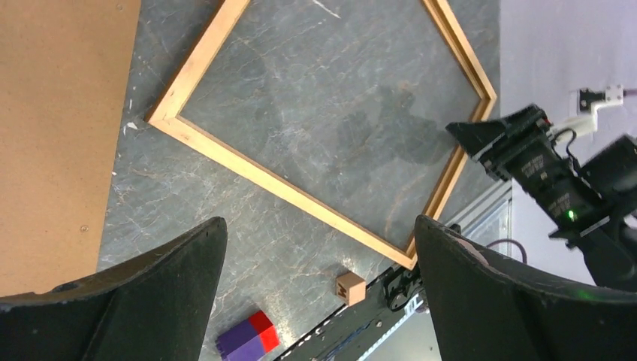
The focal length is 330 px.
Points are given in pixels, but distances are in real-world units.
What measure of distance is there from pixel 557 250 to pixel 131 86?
828mm

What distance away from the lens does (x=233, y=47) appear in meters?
0.301

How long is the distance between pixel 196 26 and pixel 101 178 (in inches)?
5.88

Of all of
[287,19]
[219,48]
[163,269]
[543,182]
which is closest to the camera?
[163,269]

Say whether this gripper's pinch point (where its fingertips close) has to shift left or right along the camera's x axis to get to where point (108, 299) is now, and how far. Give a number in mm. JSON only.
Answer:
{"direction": "left", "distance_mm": 43}

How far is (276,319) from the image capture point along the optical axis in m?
0.406

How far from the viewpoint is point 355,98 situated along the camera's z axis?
15.76 inches

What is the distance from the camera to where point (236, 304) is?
0.368 m

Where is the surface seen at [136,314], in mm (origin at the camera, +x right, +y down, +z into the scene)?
(-44, 31, 76)

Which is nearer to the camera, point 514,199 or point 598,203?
point 598,203

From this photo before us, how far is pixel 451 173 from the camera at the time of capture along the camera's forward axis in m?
0.552

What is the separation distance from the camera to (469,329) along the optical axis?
0.093 m

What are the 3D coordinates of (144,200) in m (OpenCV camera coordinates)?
(-0.159, 0.016, 0.286)

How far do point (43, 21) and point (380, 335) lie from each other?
565 millimetres

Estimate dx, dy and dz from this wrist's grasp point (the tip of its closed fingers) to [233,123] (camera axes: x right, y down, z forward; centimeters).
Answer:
(-8.6, -7.5, 16.8)

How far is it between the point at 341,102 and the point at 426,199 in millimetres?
245

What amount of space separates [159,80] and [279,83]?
113 millimetres

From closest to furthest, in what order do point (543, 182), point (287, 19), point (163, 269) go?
point (163, 269), point (287, 19), point (543, 182)

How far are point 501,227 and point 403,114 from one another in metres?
0.444

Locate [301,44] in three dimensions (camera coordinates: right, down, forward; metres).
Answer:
(-0.023, -0.144, 0.340)

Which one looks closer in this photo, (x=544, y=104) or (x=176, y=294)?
(x=176, y=294)

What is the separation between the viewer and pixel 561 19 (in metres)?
0.508

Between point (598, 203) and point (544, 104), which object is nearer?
point (598, 203)

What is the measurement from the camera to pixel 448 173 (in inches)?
21.77

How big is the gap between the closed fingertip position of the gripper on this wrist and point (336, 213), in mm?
273

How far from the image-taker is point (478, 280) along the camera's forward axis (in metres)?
0.087

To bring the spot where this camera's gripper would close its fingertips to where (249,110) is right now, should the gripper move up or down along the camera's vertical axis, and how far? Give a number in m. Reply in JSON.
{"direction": "up", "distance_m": 0.089}
